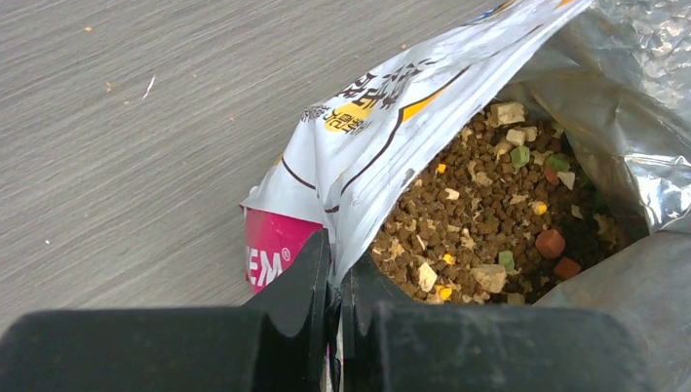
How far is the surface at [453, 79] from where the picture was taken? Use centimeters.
Estimated at 12.4 centimeters.

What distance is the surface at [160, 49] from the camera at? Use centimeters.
Its depth is about 39.3 centimeters.

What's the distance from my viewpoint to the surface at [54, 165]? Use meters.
Close to 0.361 meters.

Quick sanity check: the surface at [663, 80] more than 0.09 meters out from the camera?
Yes

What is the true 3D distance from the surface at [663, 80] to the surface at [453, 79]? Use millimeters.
The distance is about 134 millimeters.

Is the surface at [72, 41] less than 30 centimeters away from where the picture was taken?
No

